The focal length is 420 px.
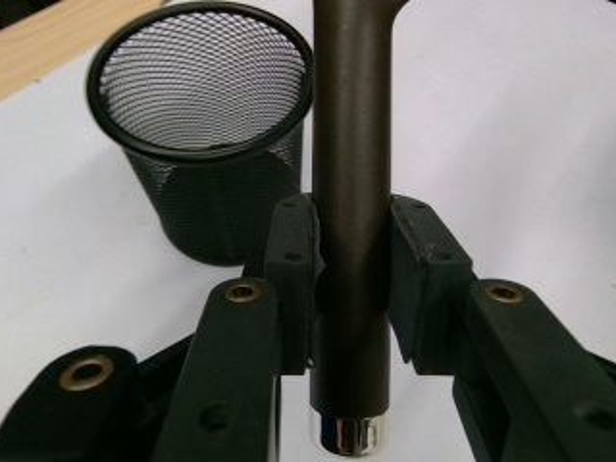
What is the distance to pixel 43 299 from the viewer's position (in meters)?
0.221

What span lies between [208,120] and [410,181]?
0.128 m

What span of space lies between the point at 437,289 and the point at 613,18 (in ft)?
1.395

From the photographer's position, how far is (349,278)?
0.089 m

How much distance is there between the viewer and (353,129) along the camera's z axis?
85mm

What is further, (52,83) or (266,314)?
(52,83)

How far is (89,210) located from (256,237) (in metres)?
0.107

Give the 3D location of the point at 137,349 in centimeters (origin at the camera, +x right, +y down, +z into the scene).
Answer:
(-8.5, 5.9, 21.1)

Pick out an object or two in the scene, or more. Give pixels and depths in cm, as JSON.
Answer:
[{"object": "handle", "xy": [351, 193], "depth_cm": 8.6}]

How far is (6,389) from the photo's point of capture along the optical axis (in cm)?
20.0

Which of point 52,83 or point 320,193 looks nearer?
point 320,193

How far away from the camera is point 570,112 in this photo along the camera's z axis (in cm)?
30.0

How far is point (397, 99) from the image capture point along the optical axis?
300mm

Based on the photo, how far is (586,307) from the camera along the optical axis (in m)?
0.228

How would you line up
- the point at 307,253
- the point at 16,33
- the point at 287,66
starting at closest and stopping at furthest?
the point at 307,253 < the point at 287,66 < the point at 16,33

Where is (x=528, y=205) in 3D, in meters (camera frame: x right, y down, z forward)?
(0.140, -0.017, 0.260)

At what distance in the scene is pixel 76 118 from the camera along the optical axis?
28.2 centimetres

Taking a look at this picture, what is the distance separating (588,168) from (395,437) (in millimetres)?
220
